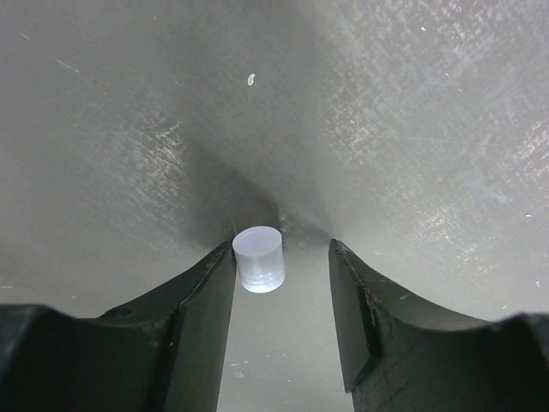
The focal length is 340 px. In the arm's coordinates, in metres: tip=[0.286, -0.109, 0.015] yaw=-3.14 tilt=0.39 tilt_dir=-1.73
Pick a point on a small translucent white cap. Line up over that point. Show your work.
Small translucent white cap: at (258, 245)
Spot straight below the gripper: (281, 249)
Gap right in the image ≈ -0.009 m
Gap up in the image ≈ 0.010 m
Image right, in the arm's axes = (cos(yaw), sin(yaw)) = (cos(-3.14), sin(-3.14)) = (-1.000, -0.002)
Image up, in the arm's axes = (-sin(yaw), cos(yaw)) = (0.002, -1.000)
Move = gap right * image right + gap up * image up = -0.009 * (-1.000, -0.002) + 0.010 * (0.002, -1.000) = (0.009, -0.010) m
New position = tip + move = (0.286, -0.109) + (0.009, -0.010) = (0.295, -0.119) m
Length of the move = sqrt(0.009^2 + (-0.010)^2) = 0.013 m
Lined up already (within 0.02 m)? 0.013 < 0.02, so yes
